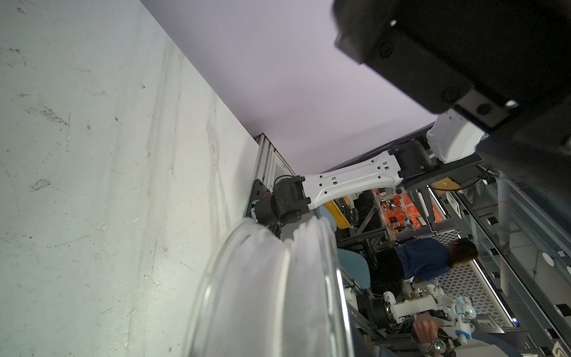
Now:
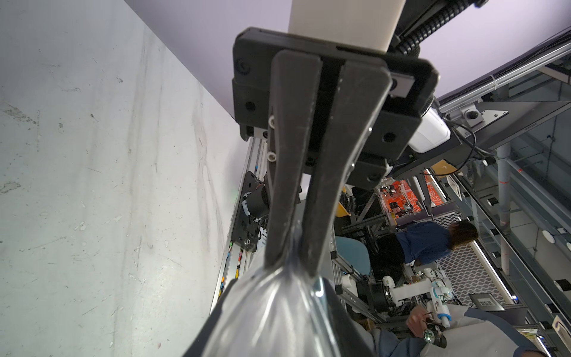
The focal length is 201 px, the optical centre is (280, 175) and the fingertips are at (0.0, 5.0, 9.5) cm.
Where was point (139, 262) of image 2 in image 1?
[154, 264]
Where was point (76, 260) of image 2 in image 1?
[97, 259]
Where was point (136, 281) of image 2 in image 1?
[150, 283]
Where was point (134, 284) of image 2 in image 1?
[149, 286]
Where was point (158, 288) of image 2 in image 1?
[171, 291]
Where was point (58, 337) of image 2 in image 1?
[77, 335]
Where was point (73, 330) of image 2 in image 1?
[91, 329]
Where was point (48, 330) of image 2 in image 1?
[69, 327]
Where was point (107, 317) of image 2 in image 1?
[123, 318]
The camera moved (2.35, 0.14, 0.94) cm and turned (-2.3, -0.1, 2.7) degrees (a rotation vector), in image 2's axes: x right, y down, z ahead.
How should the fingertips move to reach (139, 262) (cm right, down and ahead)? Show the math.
Match in image 1: (154, 264)
Lens distortion: small
Corrected for the turn = (154, 264) rotated by (2.3, 0.1, -2.7) degrees = (161, 260)
Disparity in x = 161 − 139 = 22 px
Pixels from centre = 161 − 280 = -119 px
Depth = (focal length × move right − pixels from centre × move ahead) / disparity = (201 × 2.35 − (-119) × 0.94) / 22 = (472.35 − (-111.86)) / 22 = 584.21 / 22 = 26.6 cm
Right of the camera ≈ -18.7 cm
Down from the camera ≈ 10.7 cm
From the fingertips = (right, down, depth) − fingertips = (-18.7, 10.7, 26.6) − (0.0, 5.0, 9.5) = (-18.7, 5.7, 17.1) cm
Between the fingers? no
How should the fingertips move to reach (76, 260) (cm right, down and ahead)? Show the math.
Match in image 1: (97, 259)
Lens distortion: small
Corrected for the turn = (97, 259) rotated by (2.3, 0.1, -2.7) degrees = (105, 258)
Disparity in x = 105 − 76 = 29 px
Pixels from centre = 105 − 280 = -175 px
Depth = (focal length × move right − pixels from centre × move ahead) / disparity = (201 × 2.35 − (-175) × 0.94) / 29 = (472.35 − (-164.5)) / 29 = 636.85 / 29 = 22.0 cm
Right of the camera ≈ -22.4 cm
Down from the camera ≈ 8.6 cm
From the fingertips = (right, down, depth) − fingertips = (-22.4, 8.6, 22.0) − (0.0, 5.0, 9.5) = (-22.4, 3.6, 12.5) cm
Between the fingers? no
